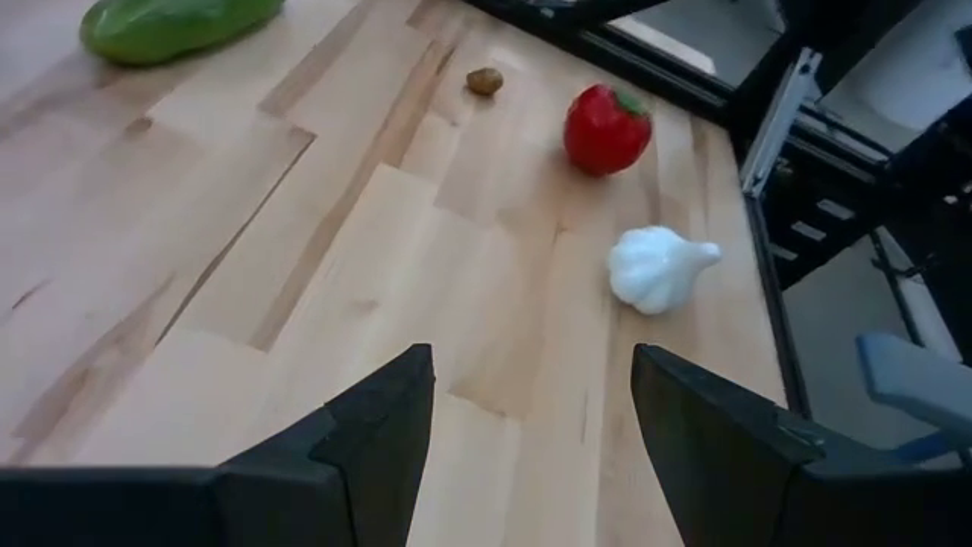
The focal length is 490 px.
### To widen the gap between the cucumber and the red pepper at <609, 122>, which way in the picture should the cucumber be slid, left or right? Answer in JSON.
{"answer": "left"}

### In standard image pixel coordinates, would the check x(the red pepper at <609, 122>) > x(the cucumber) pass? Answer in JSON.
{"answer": "yes"}

